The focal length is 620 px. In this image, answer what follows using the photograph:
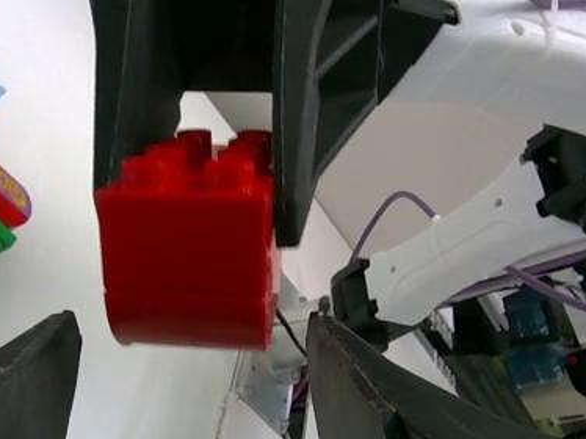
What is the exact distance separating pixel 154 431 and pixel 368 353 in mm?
424

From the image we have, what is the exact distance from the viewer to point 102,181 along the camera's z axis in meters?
0.127

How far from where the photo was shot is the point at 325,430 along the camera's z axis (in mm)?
128

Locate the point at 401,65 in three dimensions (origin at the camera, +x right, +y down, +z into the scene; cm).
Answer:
(5.0, -7.2, 30.1)

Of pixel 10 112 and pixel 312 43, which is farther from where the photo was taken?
pixel 10 112

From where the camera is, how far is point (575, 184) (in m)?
0.436

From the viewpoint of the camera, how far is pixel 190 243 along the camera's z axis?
113 millimetres

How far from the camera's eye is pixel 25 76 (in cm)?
51.4

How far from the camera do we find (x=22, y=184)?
1.530 feet

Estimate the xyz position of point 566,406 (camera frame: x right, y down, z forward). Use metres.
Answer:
(2.015, 1.397, 4.744)

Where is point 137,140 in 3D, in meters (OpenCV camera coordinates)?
(-0.037, -0.019, 0.143)

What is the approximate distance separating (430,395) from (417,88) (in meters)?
0.246

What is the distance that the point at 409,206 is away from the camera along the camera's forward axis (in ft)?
3.031

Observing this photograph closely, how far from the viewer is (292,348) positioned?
0.650 m

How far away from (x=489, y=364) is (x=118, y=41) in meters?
4.773

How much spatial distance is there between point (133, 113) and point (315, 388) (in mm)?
75

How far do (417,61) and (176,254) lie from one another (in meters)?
0.221

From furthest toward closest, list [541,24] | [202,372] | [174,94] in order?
[202,372] > [541,24] > [174,94]

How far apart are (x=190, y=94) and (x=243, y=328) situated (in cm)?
66.8

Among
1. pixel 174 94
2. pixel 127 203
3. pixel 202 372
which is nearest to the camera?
pixel 127 203

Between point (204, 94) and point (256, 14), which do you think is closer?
point (256, 14)

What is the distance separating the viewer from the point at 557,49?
1.056 ft
